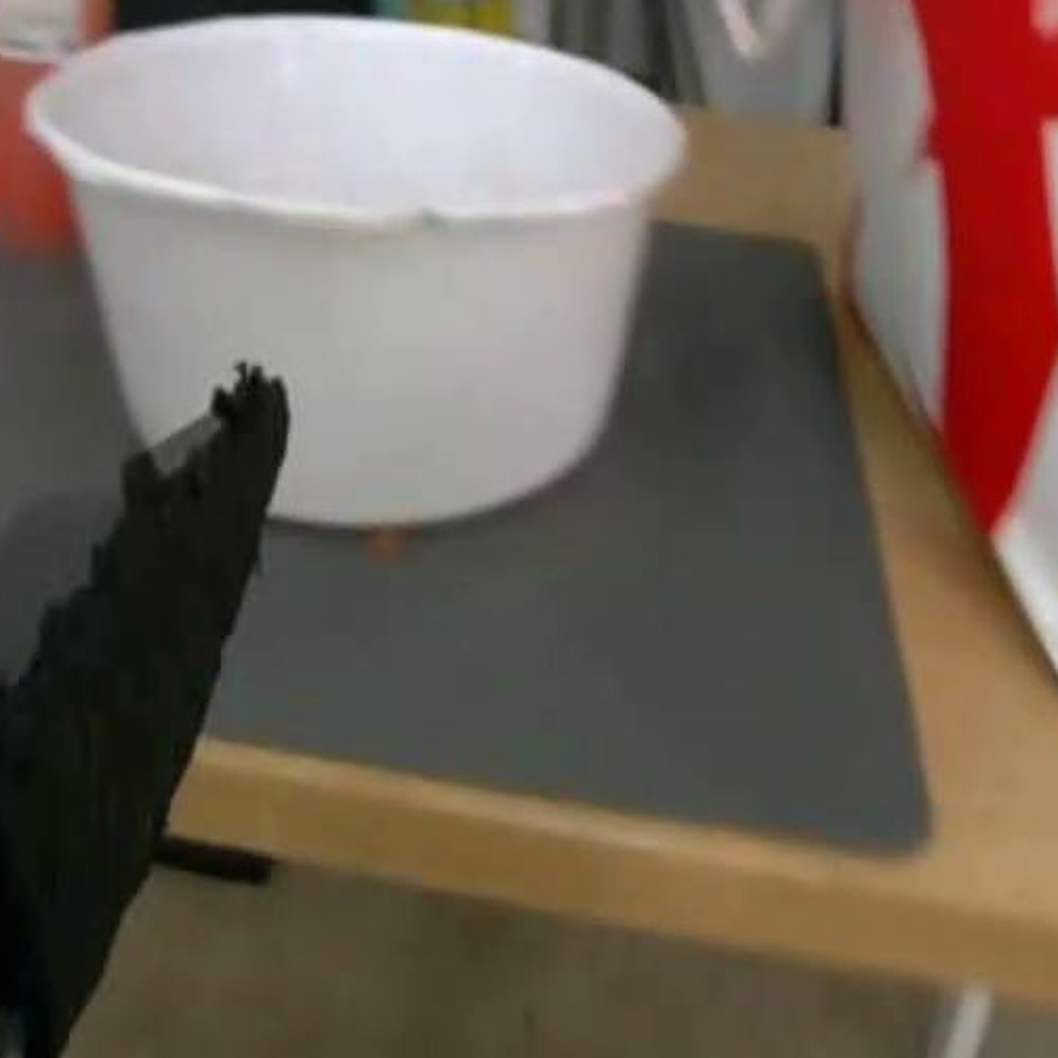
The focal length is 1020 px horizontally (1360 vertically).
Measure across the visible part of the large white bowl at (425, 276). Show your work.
Actual span ≈ 18.1 cm
Opposite edges: (88, 255), (634, 289)
Span in the image = √((634 − 88)² + (289 − 255)²) = 547 px
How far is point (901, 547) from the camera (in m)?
0.384
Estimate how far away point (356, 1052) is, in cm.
109.7
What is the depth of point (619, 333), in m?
0.383
